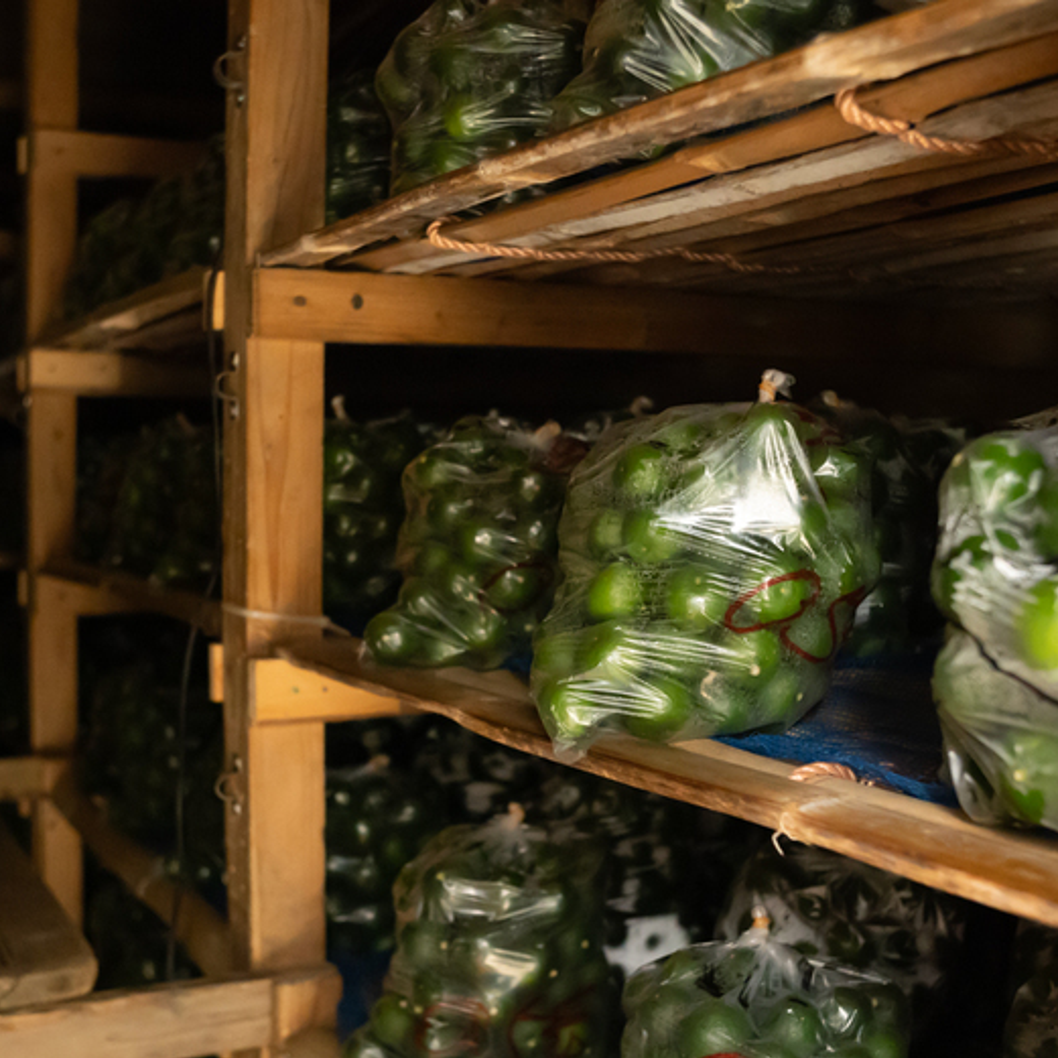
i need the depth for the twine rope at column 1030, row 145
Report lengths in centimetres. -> Roughly 170.0cm
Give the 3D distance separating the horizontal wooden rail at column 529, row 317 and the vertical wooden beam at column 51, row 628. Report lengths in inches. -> Roughly 70.5in
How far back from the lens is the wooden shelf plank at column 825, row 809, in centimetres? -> Roughly 168.8cm
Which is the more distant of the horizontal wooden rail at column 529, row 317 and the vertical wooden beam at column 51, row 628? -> The vertical wooden beam
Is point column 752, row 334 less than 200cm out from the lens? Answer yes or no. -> No
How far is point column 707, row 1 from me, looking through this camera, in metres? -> Roughly 1.862m
